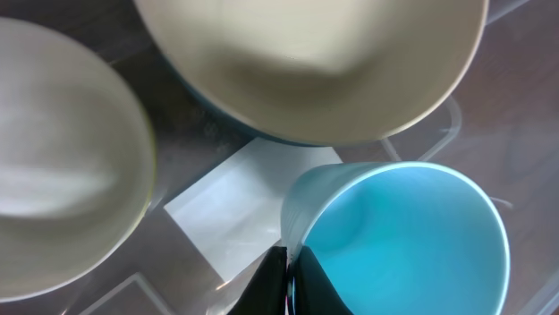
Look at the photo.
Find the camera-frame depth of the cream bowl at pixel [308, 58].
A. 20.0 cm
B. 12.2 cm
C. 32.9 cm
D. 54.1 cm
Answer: A.
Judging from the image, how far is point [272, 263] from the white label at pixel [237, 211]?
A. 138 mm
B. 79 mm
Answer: A.
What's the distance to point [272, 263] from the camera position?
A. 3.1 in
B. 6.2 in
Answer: A.
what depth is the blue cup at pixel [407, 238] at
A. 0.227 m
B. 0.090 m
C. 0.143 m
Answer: C.
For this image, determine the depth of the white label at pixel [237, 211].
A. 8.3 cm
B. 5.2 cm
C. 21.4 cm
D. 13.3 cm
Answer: C.
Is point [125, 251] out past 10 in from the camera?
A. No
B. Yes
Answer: A.
